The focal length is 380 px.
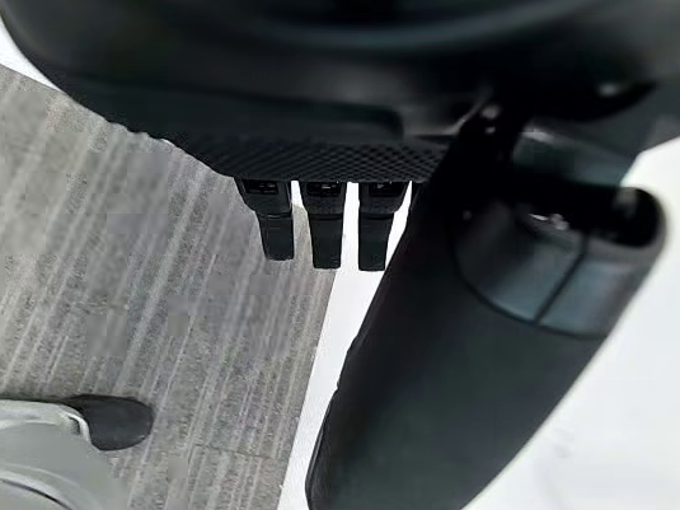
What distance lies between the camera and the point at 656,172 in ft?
0.865

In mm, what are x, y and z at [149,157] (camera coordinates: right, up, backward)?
(-294, 149, -609)

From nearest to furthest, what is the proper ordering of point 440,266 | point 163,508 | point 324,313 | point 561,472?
point 440,266 → point 561,472 → point 163,508 → point 324,313

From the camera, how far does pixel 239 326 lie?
602mm

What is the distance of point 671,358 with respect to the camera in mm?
208

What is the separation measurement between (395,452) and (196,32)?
6.2cm

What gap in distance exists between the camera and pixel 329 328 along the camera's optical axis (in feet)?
2.116

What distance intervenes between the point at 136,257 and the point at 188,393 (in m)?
0.213

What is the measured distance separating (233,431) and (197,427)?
5.2 centimetres

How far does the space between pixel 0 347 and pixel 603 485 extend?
629 mm

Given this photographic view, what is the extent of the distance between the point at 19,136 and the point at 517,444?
0.690 m

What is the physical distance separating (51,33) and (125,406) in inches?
22.25

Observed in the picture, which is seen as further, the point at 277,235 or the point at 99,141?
the point at 99,141

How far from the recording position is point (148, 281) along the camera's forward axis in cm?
56.0

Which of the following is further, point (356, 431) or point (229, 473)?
point (229, 473)

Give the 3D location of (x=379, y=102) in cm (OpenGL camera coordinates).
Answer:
(0.5, 1.8, -4.8)

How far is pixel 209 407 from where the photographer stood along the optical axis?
1.808 feet

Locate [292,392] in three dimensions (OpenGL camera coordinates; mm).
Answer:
(-79, -229, -614)

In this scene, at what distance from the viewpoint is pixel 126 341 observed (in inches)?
20.71

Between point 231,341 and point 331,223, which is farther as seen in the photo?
point 231,341

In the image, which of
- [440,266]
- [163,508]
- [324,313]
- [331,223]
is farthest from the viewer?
[324,313]

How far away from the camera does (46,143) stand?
0.548 metres

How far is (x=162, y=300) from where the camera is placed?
561 millimetres
